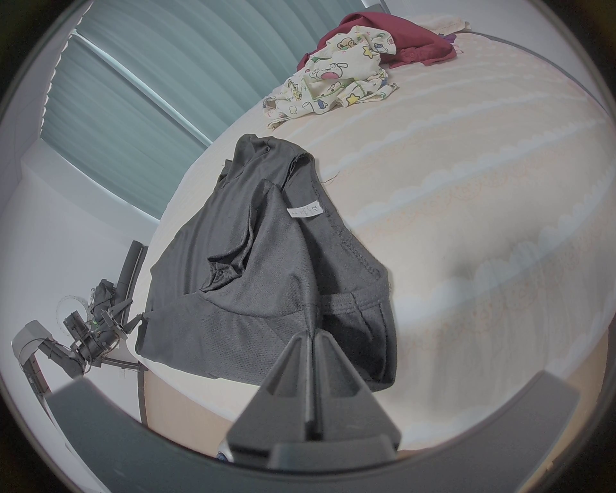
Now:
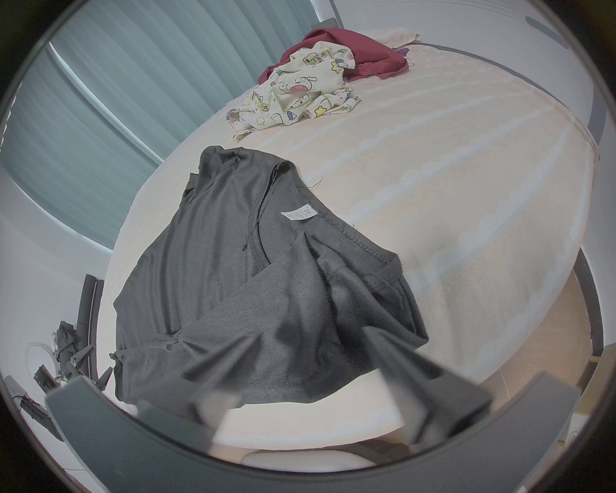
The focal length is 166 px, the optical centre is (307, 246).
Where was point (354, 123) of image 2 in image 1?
[385, 113]
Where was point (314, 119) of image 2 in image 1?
[346, 108]
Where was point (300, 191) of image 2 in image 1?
[313, 186]
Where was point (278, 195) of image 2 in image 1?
[293, 188]
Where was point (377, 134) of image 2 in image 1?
[407, 126]
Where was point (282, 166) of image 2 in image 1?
[300, 158]
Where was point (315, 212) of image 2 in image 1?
[321, 210]
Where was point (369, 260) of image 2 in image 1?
[360, 273]
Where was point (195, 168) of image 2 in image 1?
[232, 155]
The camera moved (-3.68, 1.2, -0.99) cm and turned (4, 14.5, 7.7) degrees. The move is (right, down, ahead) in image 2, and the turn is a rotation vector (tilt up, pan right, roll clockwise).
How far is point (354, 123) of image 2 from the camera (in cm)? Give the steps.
In image 1: (385, 113)
Lens distortion: too large to triangulate
Depth ≈ 20.4 cm
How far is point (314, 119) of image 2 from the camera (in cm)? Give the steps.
In image 1: (346, 108)
Lens distortion: too large to triangulate
Depth ≈ 24.7 cm
